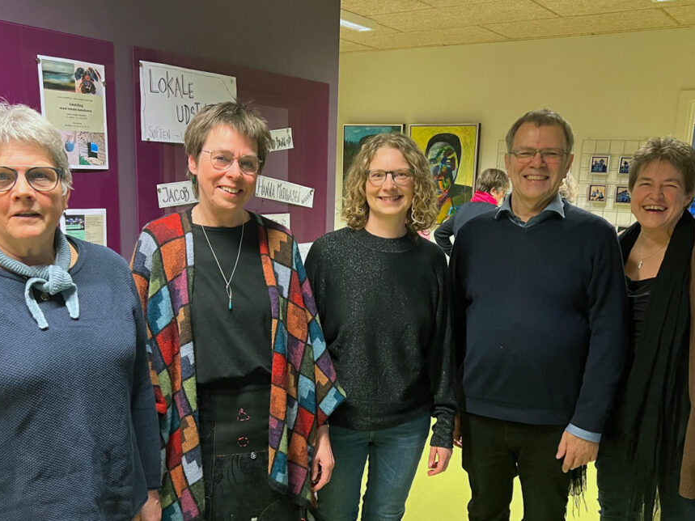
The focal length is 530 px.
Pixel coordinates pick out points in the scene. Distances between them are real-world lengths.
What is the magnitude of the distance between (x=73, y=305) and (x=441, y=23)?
4.46m

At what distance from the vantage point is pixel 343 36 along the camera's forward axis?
17.5 ft

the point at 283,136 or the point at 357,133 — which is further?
the point at 357,133

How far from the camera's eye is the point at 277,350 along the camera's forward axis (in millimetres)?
1327

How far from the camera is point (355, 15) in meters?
4.45

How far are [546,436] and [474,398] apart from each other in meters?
0.23

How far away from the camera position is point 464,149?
18.9 ft

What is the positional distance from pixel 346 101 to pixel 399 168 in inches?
207

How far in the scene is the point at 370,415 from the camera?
1515 mm

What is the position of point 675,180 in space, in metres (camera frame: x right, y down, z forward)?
(0.99, -0.24, 1.60)

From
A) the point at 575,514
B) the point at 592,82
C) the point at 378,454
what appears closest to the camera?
the point at 378,454

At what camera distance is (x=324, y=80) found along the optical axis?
7.88 ft

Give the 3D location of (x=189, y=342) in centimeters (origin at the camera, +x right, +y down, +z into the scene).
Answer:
(-37, 19, 125)

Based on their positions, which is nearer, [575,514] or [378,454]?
[378,454]

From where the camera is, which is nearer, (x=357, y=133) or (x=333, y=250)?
(x=333, y=250)

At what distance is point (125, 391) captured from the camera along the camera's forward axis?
1.09 meters

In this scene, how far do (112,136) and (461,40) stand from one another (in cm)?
461

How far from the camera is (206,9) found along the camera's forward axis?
1.88 meters

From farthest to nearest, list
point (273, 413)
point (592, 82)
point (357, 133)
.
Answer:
1. point (357, 133)
2. point (592, 82)
3. point (273, 413)

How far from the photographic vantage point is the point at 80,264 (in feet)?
3.52

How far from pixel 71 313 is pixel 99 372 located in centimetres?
12

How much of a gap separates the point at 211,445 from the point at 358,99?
564 cm

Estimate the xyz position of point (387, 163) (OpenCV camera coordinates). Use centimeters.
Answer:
(11, -28, 151)
